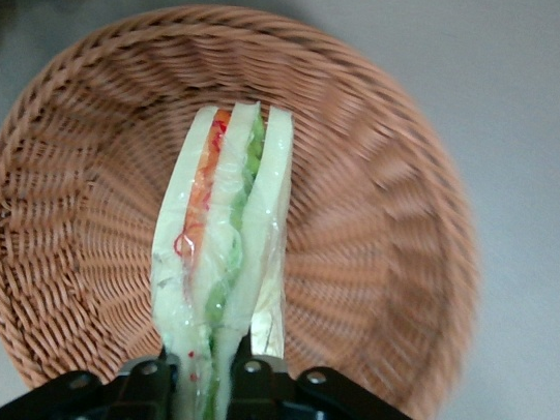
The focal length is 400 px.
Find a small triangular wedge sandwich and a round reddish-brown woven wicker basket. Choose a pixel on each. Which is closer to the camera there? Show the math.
Small triangular wedge sandwich: at (220, 228), depth ≈ 14.4 cm
Round reddish-brown woven wicker basket: at (381, 255), depth ≈ 24.5 cm
Depths: 14.4 < 24.5
Closer to the camera: small triangular wedge sandwich
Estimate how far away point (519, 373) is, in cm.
25.7
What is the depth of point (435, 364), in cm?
20.9
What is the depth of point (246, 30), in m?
0.201
